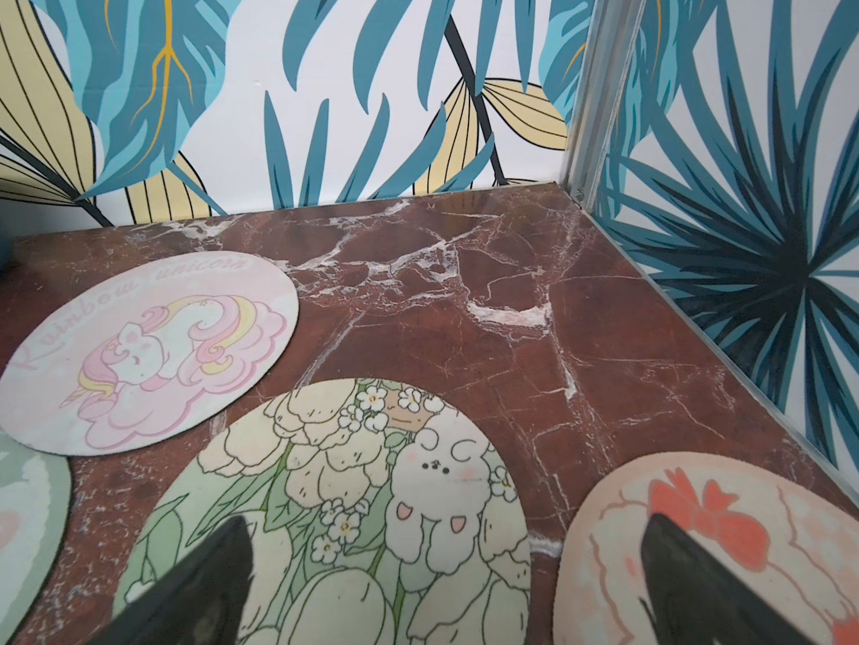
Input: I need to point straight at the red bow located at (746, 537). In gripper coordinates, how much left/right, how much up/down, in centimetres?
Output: 14.5 centimeters right, 8.8 centimeters down
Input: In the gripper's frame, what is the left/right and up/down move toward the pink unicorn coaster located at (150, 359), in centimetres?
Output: 19.8 centimeters left, 5.6 centimeters down
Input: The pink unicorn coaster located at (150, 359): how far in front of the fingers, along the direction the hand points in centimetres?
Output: 15.6 centimeters
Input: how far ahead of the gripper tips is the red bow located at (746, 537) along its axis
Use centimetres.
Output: 6.2 centimeters
